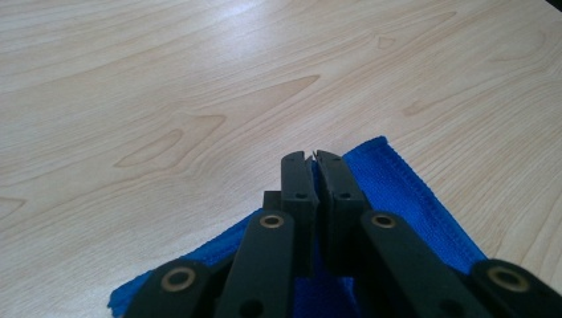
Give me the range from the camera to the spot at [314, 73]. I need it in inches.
7.7 inches
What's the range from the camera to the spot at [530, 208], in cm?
17.7 centimeters
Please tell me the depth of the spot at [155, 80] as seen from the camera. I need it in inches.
6.6 inches
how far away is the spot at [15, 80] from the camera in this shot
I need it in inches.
5.9 inches
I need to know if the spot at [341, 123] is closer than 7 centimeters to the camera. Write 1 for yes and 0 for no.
0
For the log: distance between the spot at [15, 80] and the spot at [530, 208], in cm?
30.5 centimeters
